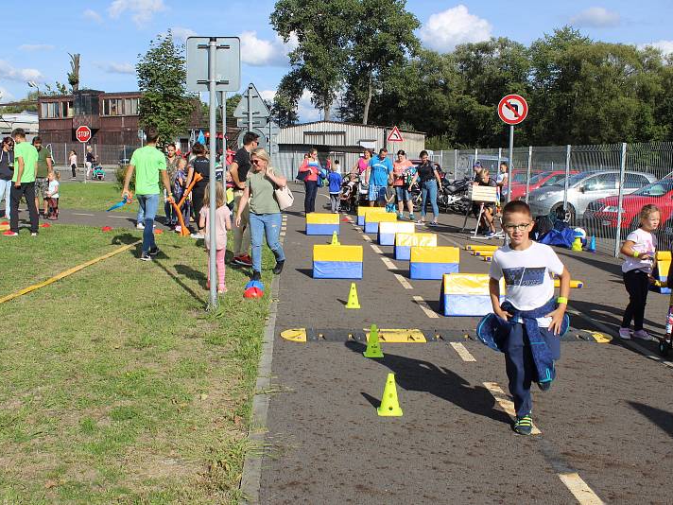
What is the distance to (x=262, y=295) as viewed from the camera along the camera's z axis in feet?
33.0

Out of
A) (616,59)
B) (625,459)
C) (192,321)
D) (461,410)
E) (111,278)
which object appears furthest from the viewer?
(616,59)

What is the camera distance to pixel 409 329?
338 inches

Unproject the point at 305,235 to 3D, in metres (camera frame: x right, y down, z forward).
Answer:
(-0.72, -0.41, 18.36)

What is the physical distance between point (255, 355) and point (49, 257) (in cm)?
736

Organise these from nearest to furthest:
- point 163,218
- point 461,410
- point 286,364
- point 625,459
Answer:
1. point 625,459
2. point 461,410
3. point 286,364
4. point 163,218

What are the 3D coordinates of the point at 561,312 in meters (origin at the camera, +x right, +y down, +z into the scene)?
(1.55, 0.41, 5.33)

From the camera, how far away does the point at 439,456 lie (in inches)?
196

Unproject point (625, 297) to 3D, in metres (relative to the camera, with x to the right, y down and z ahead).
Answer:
(4.18, 0.65, 11.18)

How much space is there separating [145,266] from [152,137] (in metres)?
2.18

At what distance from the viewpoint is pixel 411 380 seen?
21.8 feet

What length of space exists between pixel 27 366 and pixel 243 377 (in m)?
1.85

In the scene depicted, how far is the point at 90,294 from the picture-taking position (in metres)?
9.91

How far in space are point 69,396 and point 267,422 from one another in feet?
5.15

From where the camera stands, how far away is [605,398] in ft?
20.5

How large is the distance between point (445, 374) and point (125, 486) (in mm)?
3334

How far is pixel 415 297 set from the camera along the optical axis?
34.9ft

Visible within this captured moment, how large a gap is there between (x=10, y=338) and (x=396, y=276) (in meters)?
6.35

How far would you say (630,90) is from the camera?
69744 mm

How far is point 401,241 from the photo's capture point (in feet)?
47.1

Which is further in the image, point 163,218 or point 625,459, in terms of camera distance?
point 163,218

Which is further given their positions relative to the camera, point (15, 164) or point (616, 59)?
point (616, 59)

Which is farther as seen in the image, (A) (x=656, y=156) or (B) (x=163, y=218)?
(B) (x=163, y=218)
